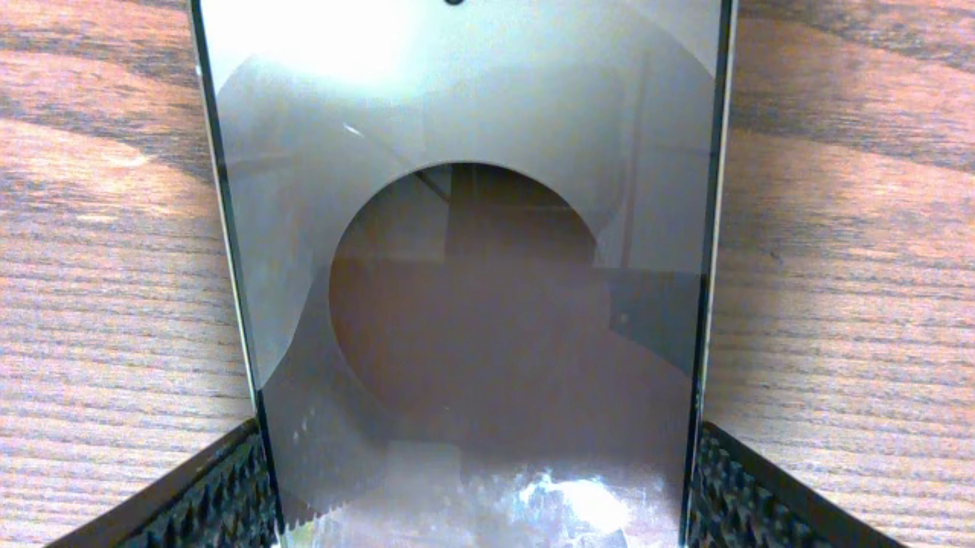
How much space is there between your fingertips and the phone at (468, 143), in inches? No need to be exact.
2in.
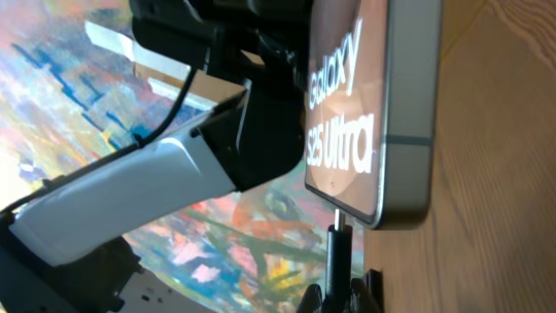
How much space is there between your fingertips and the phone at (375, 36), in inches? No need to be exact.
3in.
